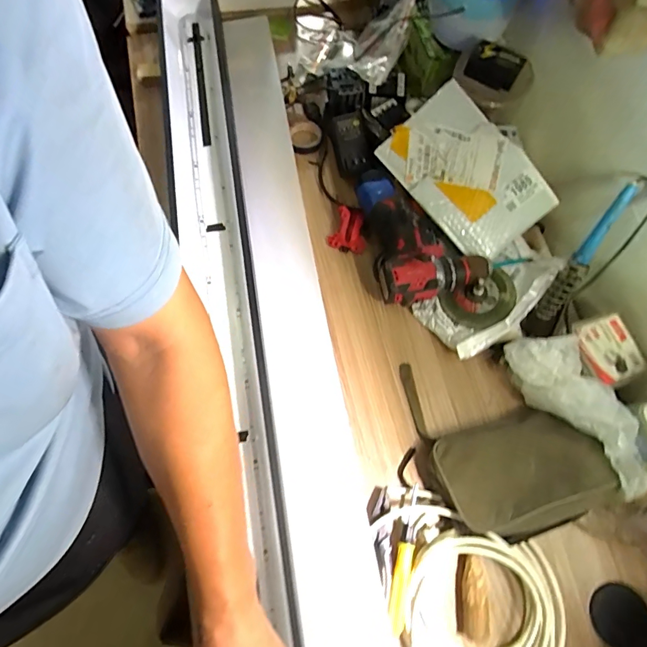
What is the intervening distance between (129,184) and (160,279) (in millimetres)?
58

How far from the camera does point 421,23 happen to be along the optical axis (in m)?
0.662

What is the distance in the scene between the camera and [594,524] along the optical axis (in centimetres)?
52.1

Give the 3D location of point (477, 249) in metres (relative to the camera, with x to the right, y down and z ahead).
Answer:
(0.215, -0.103, 0.586)

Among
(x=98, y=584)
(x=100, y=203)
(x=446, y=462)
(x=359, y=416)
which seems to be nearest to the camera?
(x=100, y=203)

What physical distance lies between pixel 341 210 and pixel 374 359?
0.229 m

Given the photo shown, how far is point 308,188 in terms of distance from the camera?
66.9cm

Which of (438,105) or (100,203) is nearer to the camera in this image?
(100,203)

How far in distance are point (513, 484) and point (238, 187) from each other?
51.7 centimetres

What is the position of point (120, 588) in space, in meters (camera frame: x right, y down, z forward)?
(-0.598, 0.782, 1.232)

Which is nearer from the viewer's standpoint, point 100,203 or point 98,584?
point 100,203

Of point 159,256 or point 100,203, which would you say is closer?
point 100,203

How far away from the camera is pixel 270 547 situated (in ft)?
1.573

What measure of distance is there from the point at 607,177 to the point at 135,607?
1.509 metres

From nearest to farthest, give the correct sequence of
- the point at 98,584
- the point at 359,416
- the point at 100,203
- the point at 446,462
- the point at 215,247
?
the point at 100,203
the point at 446,462
the point at 359,416
the point at 215,247
the point at 98,584

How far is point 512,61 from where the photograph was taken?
0.591m

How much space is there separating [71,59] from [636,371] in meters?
0.631

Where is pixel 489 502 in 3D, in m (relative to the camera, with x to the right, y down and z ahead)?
(0.190, 0.205, 0.479)

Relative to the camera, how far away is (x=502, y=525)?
0.467 m

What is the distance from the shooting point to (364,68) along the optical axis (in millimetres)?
632

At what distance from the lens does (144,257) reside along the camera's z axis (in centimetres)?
23.3

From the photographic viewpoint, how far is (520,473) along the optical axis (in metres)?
0.482

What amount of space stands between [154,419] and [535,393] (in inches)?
17.53
